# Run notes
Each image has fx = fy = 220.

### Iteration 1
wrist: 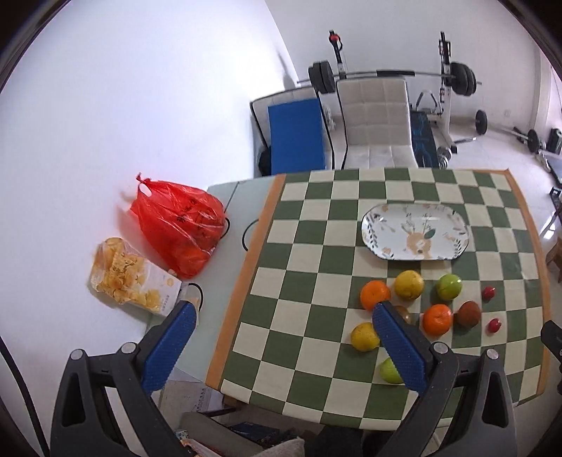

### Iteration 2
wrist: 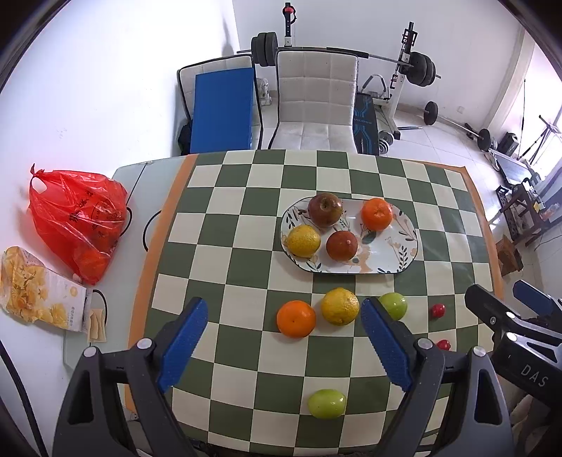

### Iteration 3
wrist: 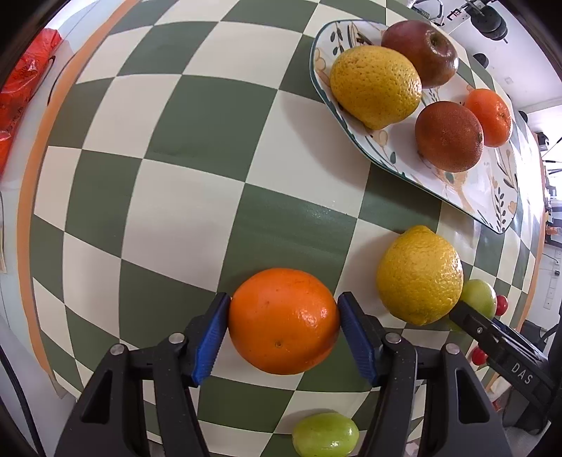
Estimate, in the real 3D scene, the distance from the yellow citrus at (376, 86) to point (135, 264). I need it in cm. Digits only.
20.4
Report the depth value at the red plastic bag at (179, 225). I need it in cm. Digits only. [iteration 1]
51.7
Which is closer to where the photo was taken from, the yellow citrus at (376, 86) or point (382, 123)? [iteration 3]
yellow citrus at (376, 86)
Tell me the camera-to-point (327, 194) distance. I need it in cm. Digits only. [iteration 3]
14.6
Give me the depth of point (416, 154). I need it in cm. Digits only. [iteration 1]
128.4
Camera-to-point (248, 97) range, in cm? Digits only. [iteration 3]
13.4
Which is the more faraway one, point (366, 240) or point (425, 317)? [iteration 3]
point (366, 240)
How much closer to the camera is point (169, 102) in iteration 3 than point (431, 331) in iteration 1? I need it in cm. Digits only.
15.3
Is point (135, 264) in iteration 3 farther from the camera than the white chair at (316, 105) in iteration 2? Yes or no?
no
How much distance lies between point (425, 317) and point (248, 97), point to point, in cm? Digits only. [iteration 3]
20.0
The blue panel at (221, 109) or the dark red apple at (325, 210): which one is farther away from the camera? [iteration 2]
blue panel
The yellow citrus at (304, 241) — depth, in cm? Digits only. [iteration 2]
34.1
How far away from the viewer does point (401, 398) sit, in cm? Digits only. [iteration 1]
25.4
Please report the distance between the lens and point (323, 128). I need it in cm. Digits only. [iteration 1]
99.7
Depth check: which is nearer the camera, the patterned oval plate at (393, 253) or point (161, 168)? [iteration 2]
patterned oval plate at (393, 253)
